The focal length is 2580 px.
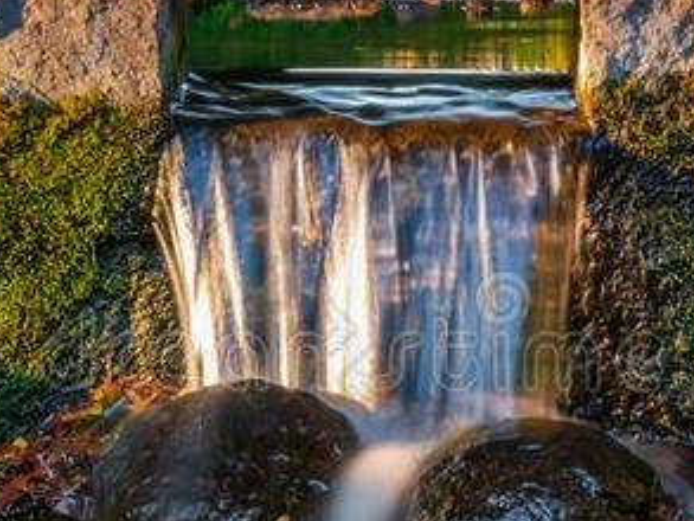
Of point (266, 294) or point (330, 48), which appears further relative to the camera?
point (330, 48)

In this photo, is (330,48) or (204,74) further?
(330,48)

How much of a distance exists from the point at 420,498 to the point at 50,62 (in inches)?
84.2

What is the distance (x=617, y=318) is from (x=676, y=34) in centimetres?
106

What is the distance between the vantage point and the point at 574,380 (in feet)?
31.4

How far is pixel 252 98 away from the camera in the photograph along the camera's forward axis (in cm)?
1021

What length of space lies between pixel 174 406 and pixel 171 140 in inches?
40.6

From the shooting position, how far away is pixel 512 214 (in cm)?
955

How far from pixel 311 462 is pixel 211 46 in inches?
258

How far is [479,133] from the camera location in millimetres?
9605

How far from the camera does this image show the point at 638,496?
8.61 m

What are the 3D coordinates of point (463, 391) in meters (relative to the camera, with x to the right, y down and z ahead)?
(0.43, 0.49, 9.53)

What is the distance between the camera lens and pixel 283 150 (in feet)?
31.5

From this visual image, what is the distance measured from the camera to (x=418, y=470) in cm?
894

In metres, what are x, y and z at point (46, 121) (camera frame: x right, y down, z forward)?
(-1.10, -0.50, 9.42)

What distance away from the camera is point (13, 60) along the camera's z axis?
938cm

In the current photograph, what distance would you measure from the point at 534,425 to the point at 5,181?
7.08 ft

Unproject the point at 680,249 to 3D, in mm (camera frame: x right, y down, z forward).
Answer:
(1232, -39, 9522)

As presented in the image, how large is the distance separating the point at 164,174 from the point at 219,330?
62 cm

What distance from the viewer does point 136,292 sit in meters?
9.59

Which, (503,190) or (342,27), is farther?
(342,27)
